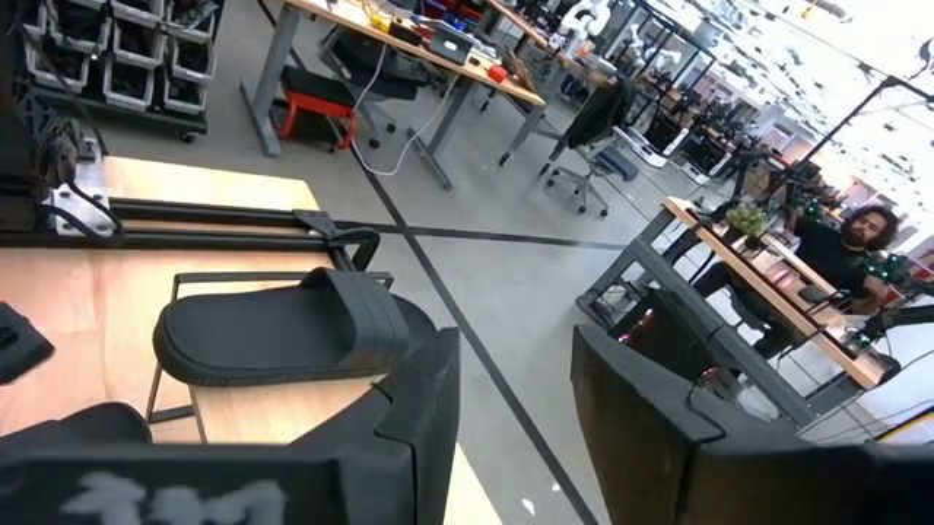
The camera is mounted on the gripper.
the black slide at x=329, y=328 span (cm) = 23.2
